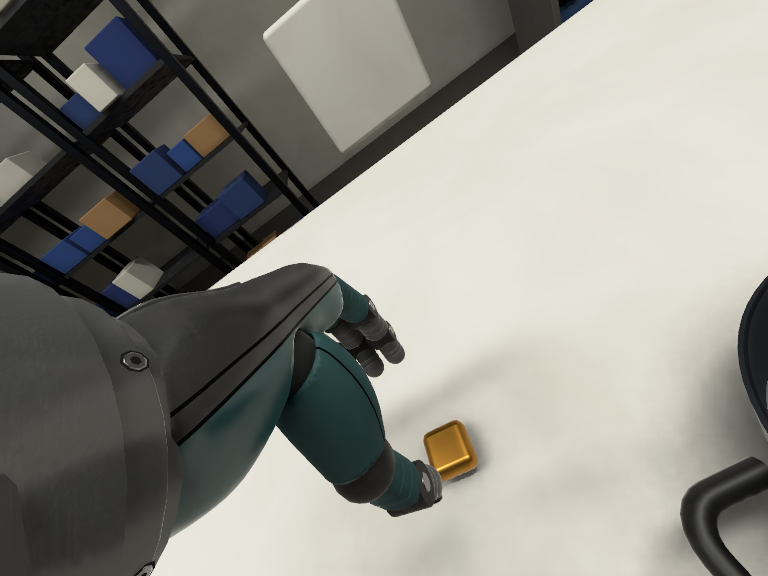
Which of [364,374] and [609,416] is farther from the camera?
[609,416]

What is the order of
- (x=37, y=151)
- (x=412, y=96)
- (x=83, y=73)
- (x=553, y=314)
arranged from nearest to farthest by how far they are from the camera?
(x=553, y=314)
(x=412, y=96)
(x=83, y=73)
(x=37, y=151)

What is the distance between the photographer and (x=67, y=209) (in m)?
3.21

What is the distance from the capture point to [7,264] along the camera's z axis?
182.1 cm

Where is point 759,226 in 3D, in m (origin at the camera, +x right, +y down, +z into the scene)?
(0.246, -0.040, 0.200)

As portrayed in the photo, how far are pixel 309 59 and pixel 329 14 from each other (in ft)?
0.47

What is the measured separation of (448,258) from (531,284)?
101mm

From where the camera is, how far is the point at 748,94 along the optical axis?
268mm

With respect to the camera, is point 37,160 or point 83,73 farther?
point 37,160

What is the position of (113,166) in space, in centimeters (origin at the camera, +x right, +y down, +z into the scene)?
(-152.5, -68.5, 172.5)

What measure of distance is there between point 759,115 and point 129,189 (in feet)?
7.97

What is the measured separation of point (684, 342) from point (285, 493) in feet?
1.03

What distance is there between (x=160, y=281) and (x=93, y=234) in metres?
0.48

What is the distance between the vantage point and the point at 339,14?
1000 millimetres

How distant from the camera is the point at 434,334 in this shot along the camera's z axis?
0.29 m

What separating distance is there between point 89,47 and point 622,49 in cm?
222.6

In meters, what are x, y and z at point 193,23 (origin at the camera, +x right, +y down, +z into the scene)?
(-1.649, -2.289, 2.648)

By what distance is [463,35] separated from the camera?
3155 mm

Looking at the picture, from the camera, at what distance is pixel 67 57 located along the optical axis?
2.59 m

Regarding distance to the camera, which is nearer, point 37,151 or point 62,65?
point 62,65

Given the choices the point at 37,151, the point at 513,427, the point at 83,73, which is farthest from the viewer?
the point at 37,151

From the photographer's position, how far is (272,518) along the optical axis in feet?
0.84

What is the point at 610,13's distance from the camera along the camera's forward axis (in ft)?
1.69
